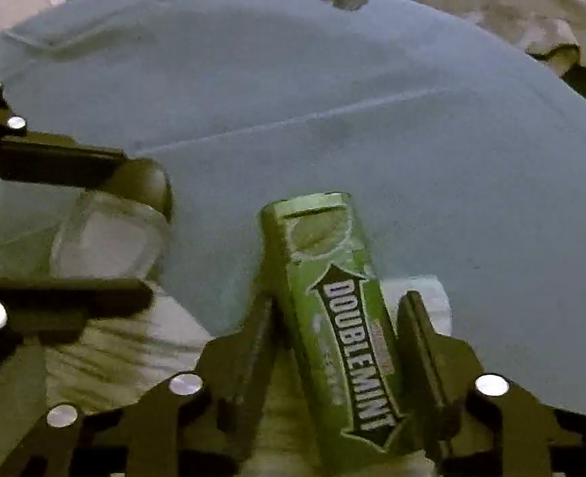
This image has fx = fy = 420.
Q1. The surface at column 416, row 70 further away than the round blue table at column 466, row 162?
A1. yep

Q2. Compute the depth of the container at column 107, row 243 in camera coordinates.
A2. That's 5.3 in.

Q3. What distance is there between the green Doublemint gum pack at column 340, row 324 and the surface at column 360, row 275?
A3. About 0.6 in.

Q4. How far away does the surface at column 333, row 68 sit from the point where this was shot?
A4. The depth is 7.1 in.

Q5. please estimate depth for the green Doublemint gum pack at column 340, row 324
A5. It's about 4.2 in away.

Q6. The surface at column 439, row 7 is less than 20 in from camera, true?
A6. yep

